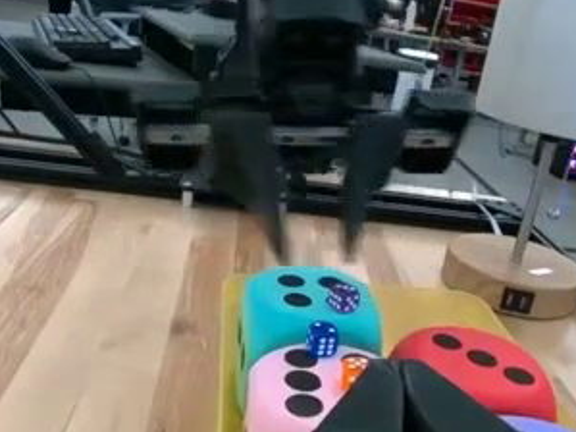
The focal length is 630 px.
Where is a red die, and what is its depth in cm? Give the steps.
Position in the image: (480, 361)
Endpoints: (418, 331), (555, 405)
Size in pixels = sqrt((555 - 418)^2 + (405 - 331)^2) = 156 px
True size: about 8.3 cm
Distance = focal length * true size / size in pixels = 630 * 8.3 / 156 = 33.5 cm
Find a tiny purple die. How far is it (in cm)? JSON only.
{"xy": [322, 330], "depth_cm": 32.6}
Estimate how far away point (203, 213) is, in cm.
70.7
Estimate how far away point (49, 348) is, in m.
0.425
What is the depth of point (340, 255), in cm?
66.1
